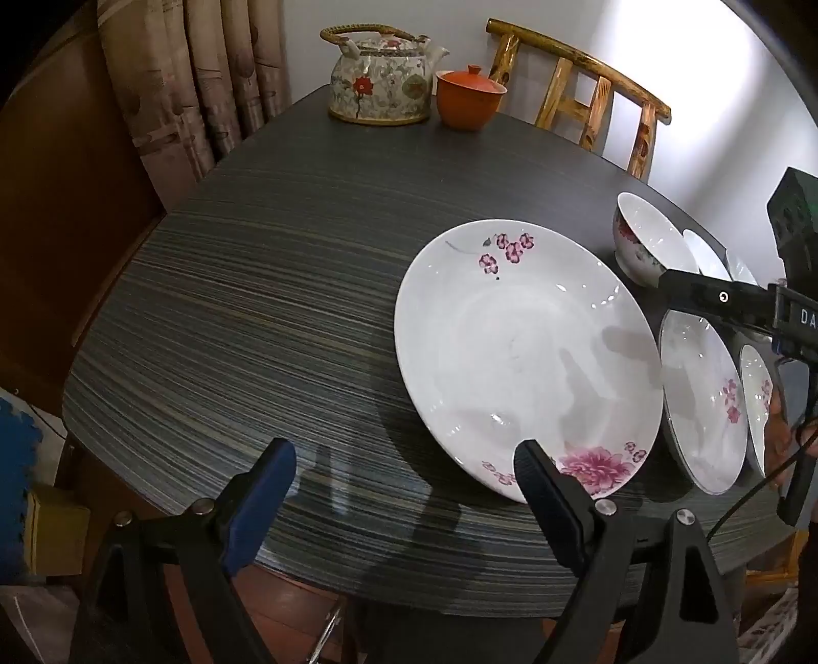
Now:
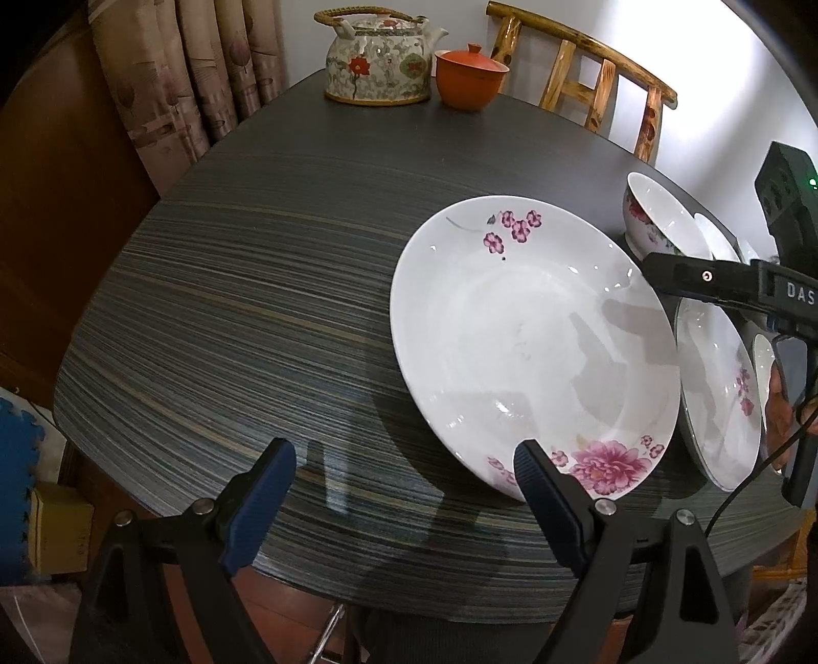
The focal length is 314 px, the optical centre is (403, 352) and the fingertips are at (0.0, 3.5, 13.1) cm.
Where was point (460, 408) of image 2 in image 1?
[457, 416]
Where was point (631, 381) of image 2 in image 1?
[617, 392]
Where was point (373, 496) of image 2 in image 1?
[376, 496]
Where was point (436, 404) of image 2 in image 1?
[436, 413]
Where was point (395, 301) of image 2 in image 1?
[396, 319]
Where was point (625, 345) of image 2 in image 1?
[611, 358]
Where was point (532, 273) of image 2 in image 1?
[525, 291]
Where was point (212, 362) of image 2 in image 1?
[221, 370]
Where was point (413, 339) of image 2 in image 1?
[415, 352]
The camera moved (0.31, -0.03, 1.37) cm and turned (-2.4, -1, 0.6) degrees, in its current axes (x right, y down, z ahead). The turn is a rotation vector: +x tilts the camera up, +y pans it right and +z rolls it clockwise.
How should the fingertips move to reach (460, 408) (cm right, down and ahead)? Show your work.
In image 1: (457, 416)
Lens distortion: small
With the camera's turn undone = (457, 416) rotated by (2.4, 1, -0.6) degrees = (463, 402)
Parallax in y = 402 − 408 = -6 px, too small to triangulate
Depth ≈ 14.1 cm
Right of the camera = (x − centre x) × depth / focal length = (460 − 403) × 14.1 / 314 = 2.6 cm
Down from the camera = (y − centre y) × depth / focal length = (408 − 352) × 14.1 / 314 = 2.5 cm
Offset = (right, down, depth) − fingertips = (2.6, 2.5, 14.1) − (0.0, 3.5, 13.1) = (2.6, -1.0, 1.0) cm
Between the fingers? maybe
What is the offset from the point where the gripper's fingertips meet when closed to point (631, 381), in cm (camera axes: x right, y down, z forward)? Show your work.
In image 1: (617, 392)
Lens distortion: too large to triangulate
Depth ≈ 15.9 cm
Right of the camera ≈ 14.4 cm
Down from the camera ≈ 1.8 cm
Offset = (right, down, depth) − fingertips = (14.4, 1.8, 15.9) − (0.0, 3.5, 13.1) = (14.4, -1.7, 2.8) cm
Between the fingers? no
